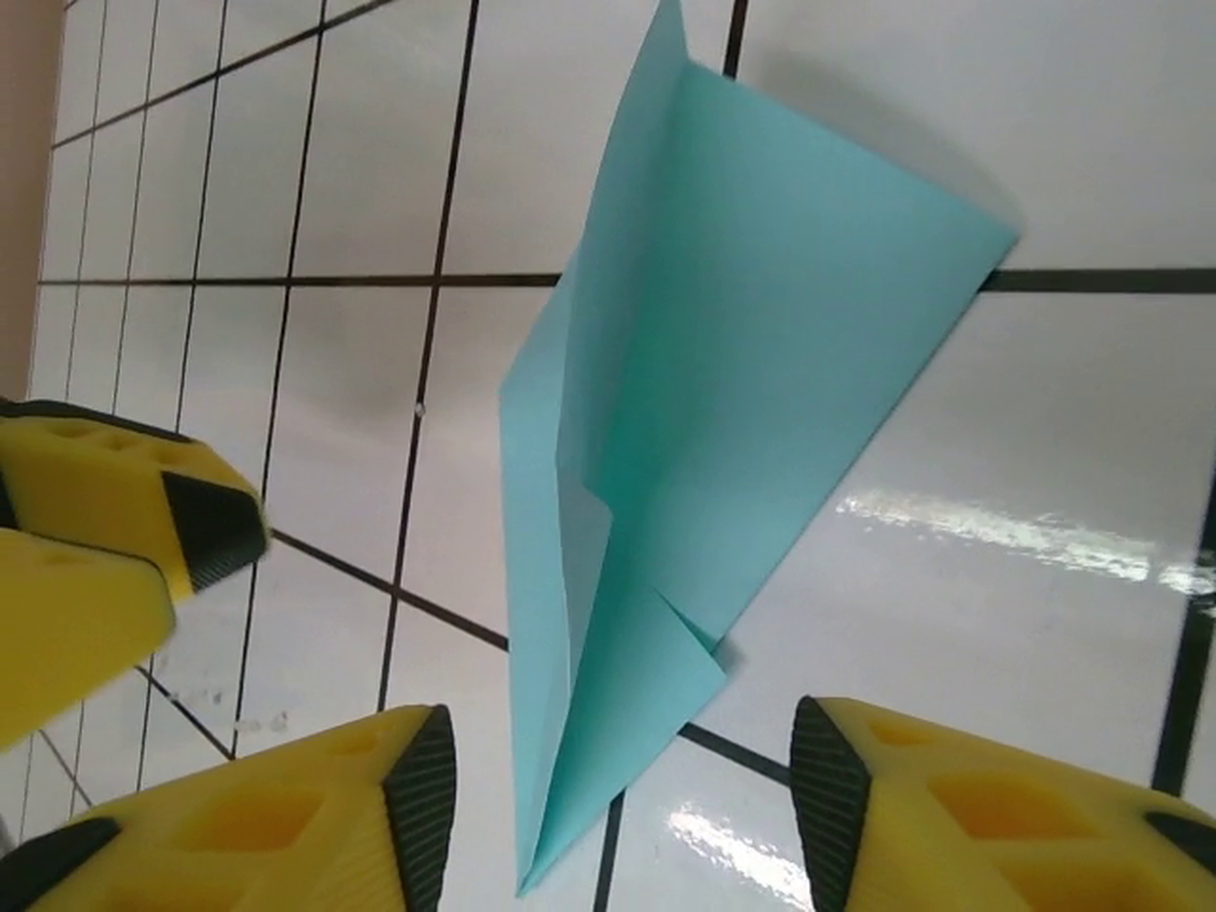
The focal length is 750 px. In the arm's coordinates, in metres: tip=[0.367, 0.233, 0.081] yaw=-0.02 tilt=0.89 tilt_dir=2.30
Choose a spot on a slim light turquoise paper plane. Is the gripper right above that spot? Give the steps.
Slim light turquoise paper plane: at (766, 280)
Where the gripper would land: (852, 677)
Offset right in the picture ≈ -0.012 m
Offset up in the picture ≈ 0.082 m
Picture right, in the arm's axes = (cos(yaw), sin(yaw)) = (cos(-0.02), sin(-0.02)) = (1.000, -0.020)
Picture up, in the arm's axes = (-sin(yaw), cos(yaw)) = (0.020, 1.000)
Move = offset right · picture right + offset up · picture up = -0.012 · (1.000, -0.020) + 0.082 · (0.020, 1.000) = (-0.010, 0.082) m
Target = tip + move = (0.367, 0.233) + (-0.010, 0.082) = (0.357, 0.315) m
Distance to move = √((-0.010)² + 0.082²) = 0.083 m
Lined up (within 0.02 m)? 0.083 ≥ 0.02, so no
